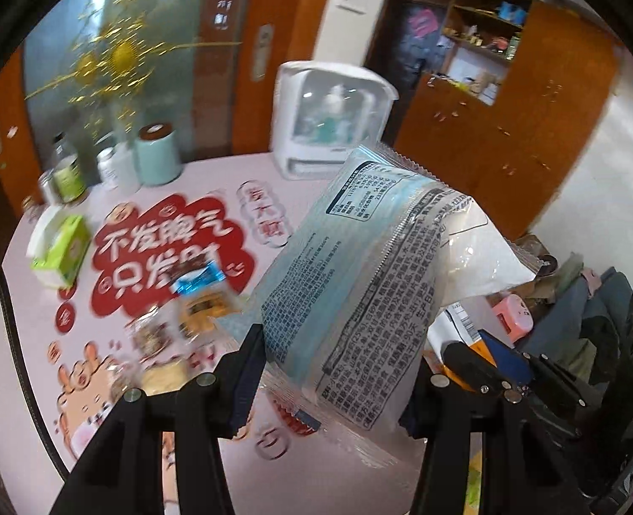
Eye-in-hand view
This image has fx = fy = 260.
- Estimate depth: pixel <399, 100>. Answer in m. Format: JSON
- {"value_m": 2.512}
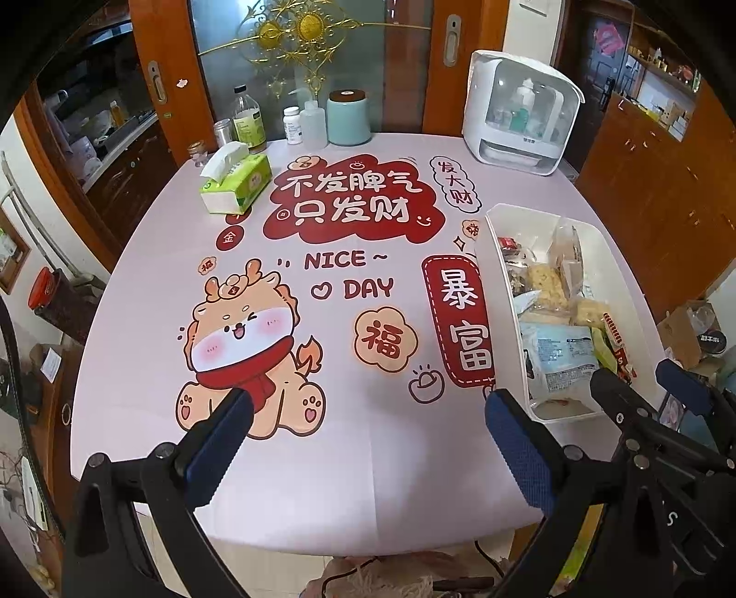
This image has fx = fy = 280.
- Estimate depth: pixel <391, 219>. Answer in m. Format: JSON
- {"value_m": 0.475}
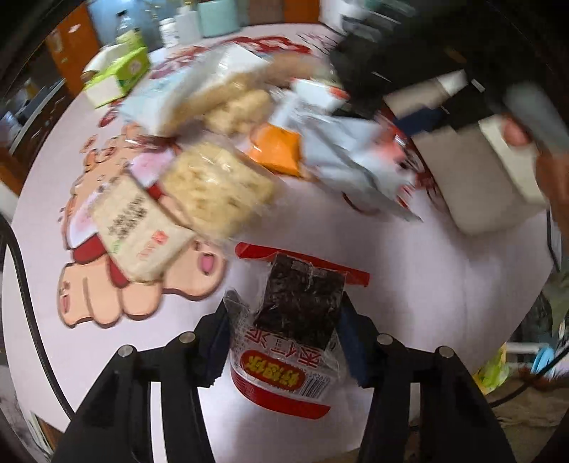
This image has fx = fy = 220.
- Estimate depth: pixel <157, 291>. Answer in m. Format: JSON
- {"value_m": 0.143}
